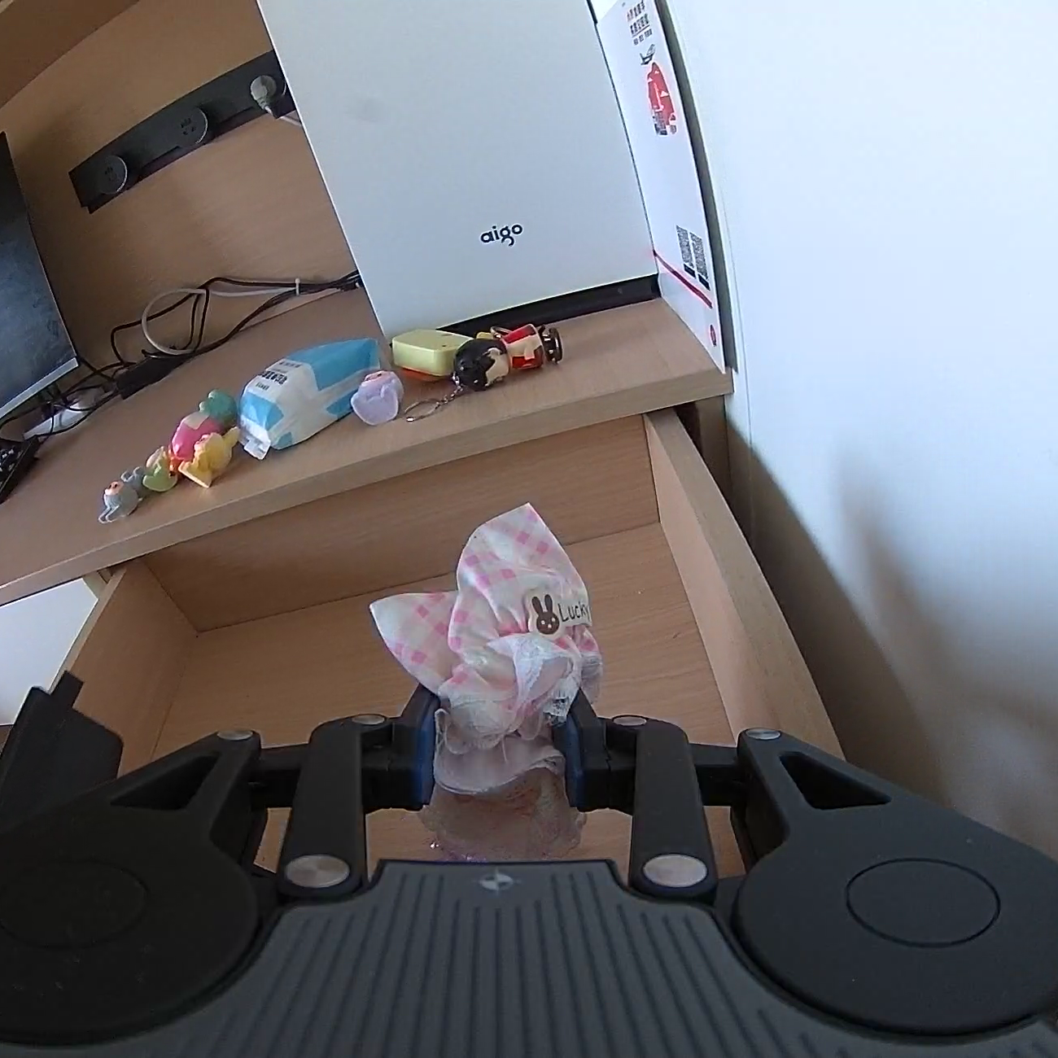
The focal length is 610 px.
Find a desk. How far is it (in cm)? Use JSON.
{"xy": [529, 408], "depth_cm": 32.7}
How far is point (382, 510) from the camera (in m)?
0.39
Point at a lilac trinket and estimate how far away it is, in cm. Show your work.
Location: (378, 400)
Edge pixels: (364, 422), (396, 374)
Span in the image = sqrt((396 - 364)^2 + (422 - 374)^2) = 58 px
Actual span ≈ 3.5 cm
Depth = focal length * actual span / span in the image = 610 * 3.5 / 58 = 36.8 cm
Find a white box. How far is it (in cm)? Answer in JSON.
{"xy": [456, 147], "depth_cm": 33.4}
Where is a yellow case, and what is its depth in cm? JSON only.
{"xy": [427, 352], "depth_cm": 36.6}
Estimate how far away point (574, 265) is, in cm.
39.0
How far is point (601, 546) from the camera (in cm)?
40.8
